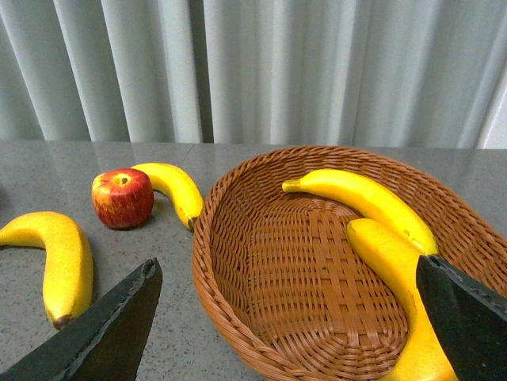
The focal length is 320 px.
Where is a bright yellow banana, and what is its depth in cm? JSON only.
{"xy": [360, 192], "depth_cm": 37.2}
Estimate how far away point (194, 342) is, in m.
0.25
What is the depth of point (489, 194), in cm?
46.1
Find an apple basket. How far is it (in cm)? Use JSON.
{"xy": [305, 313], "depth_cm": 26.5}
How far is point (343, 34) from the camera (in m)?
0.54
